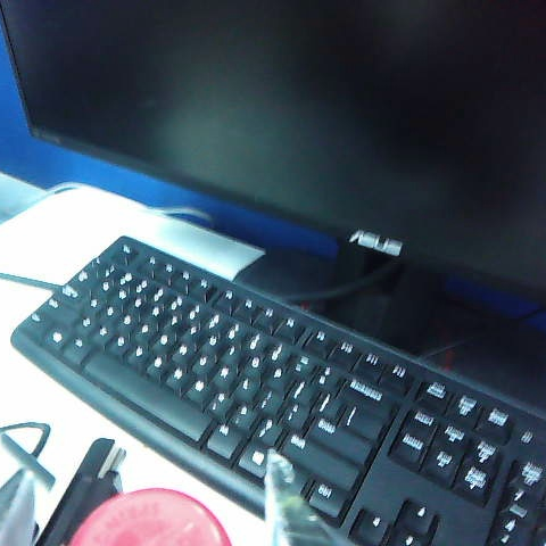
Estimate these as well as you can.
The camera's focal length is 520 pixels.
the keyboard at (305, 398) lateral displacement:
Right by 8 centimeters
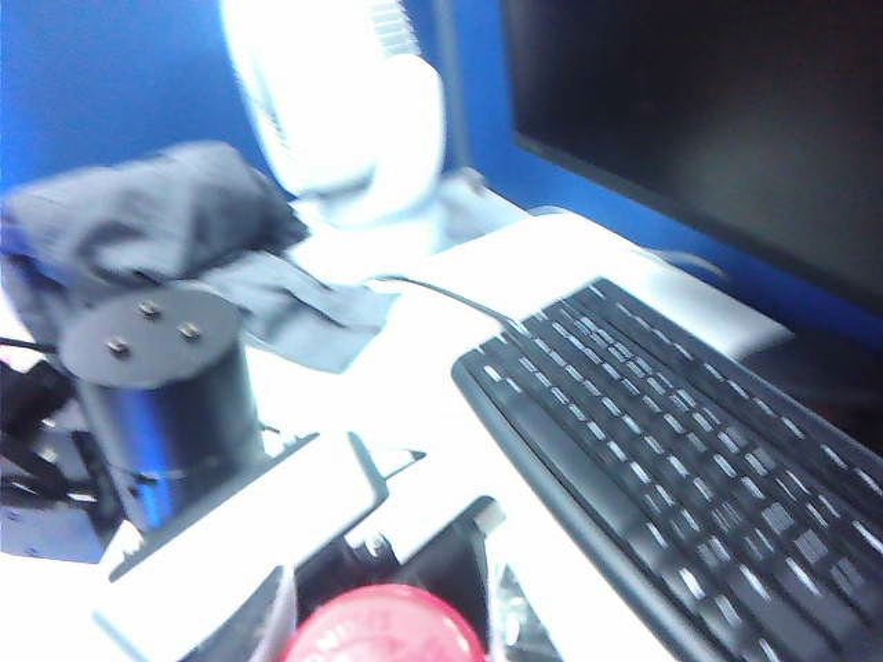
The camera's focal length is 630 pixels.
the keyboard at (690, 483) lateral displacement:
Right by 14 centimeters
